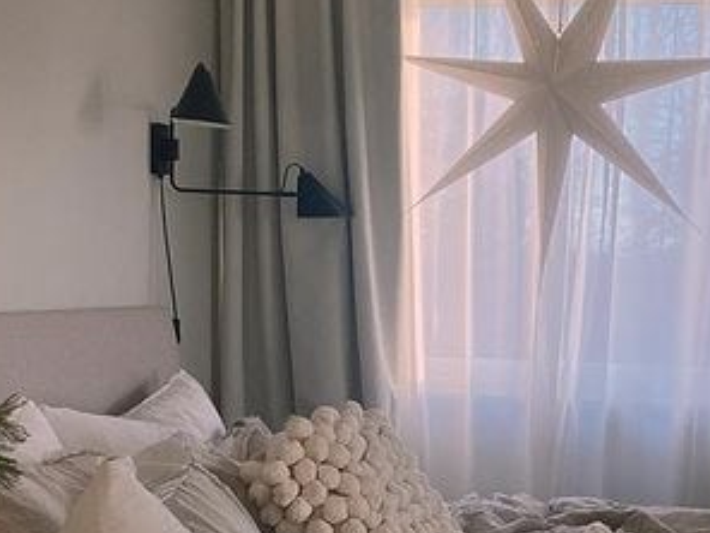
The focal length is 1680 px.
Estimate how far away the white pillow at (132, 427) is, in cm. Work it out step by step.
Edges: (59, 444), (213, 404)
Real size ≈ 31.1 cm
Size in the image = √((213 - 59)² + (444 - 404)²) = 159 px
Distance = focal length × real size / size in the image = 1680 × 31.1 / 159 = 328.6 cm
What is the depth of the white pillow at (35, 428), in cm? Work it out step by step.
Edges: (26, 398), (26, 466)
Real size ≈ 11.4 cm
Size in the image = 466 - 398 = 68 px
Distance = focal length × real size / size in the image = 1680 × 11.4 / 68 = 281.6 cm
